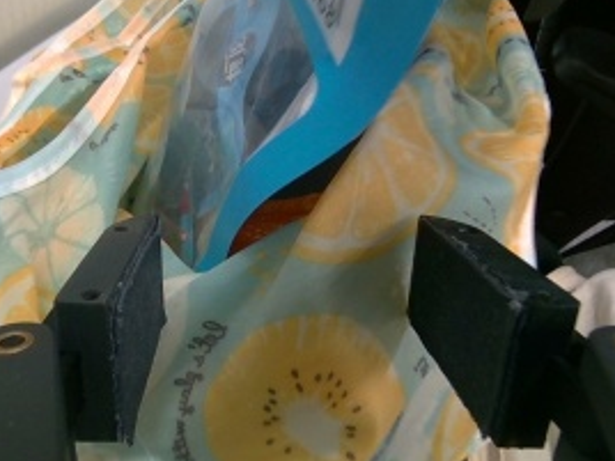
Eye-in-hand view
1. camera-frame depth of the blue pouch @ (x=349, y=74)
0.081 m from the camera.
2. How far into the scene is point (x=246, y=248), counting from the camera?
Its depth is about 0.097 m.
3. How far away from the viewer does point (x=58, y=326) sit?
Looks like 0.067 m.
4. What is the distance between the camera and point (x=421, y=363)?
Looks like 0.105 m.
